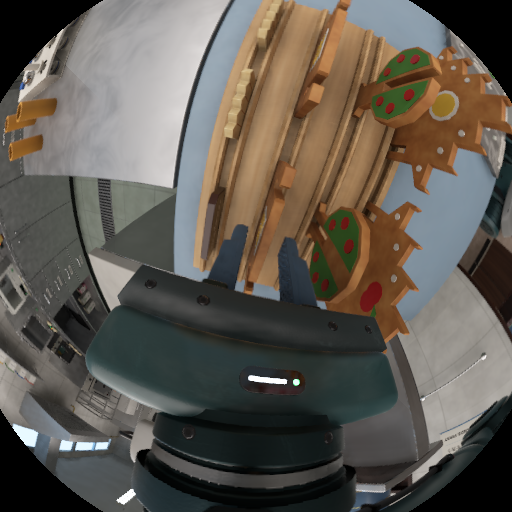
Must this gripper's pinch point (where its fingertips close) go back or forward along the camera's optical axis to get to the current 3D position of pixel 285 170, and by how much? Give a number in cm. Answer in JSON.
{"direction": "back", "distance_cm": 4.3}

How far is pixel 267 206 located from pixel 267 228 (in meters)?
0.040

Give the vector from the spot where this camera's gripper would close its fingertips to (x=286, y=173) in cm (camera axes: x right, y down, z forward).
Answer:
(1.4, -4.2, -4.2)

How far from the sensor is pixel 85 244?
1.342 metres

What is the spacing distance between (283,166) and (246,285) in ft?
0.371

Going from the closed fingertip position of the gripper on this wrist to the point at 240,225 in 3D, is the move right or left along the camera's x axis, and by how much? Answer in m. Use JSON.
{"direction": "left", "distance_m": 0.019}

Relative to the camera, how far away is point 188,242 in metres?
0.240

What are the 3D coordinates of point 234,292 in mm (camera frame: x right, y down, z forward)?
(-8, 14, 66)

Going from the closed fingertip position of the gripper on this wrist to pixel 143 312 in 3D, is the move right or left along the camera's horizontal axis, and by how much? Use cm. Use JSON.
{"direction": "left", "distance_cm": 4.3}

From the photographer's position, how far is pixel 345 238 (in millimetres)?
116

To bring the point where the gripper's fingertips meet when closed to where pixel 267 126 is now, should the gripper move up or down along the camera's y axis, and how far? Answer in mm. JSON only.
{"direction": "up", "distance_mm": 117}

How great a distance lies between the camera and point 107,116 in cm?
13.2

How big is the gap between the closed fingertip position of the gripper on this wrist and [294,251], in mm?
32

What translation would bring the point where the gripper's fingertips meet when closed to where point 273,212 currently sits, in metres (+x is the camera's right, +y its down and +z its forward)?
(0.006, -0.019, -0.026)

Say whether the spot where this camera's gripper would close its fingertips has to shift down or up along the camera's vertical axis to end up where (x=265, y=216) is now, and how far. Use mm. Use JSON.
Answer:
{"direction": "up", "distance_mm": 21}

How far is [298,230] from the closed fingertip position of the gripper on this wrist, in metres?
0.073

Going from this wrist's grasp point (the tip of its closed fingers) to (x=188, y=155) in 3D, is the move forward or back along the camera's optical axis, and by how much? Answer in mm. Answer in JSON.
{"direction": "forward", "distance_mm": 22}

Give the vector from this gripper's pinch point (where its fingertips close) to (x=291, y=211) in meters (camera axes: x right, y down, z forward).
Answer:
(0.034, -0.038, 0.046)

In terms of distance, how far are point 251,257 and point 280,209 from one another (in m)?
0.082

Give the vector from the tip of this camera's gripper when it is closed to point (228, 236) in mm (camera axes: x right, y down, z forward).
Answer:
(-41, -12, 70)
